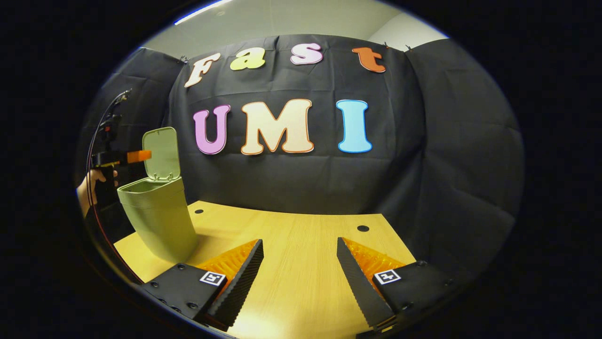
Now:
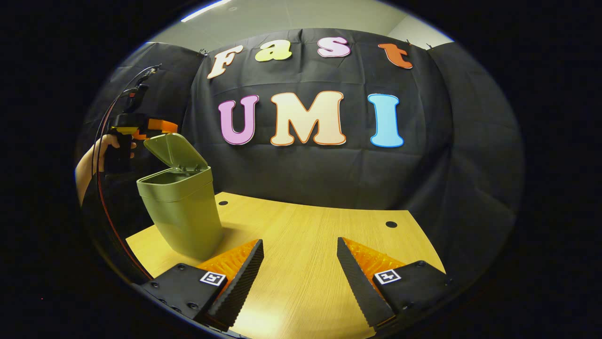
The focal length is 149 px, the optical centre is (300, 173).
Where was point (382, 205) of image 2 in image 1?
[353, 210]
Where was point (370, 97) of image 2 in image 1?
[339, 103]
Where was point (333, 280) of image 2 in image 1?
[302, 284]
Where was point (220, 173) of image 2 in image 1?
[194, 182]
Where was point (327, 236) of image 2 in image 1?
[298, 241]
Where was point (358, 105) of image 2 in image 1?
[326, 112]
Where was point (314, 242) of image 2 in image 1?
[284, 247]
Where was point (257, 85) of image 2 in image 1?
[229, 94]
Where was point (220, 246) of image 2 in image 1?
[196, 252]
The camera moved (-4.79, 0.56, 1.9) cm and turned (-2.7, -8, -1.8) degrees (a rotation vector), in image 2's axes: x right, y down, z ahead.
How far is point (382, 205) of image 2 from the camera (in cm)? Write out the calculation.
Match in image 1: (353, 210)
Lens distortion: too large to triangulate
Depth ≈ 67.1 cm
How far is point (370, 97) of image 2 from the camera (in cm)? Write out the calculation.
Match in image 1: (339, 103)
Lens distortion: too large to triangulate
Depth ≈ 56.7 cm
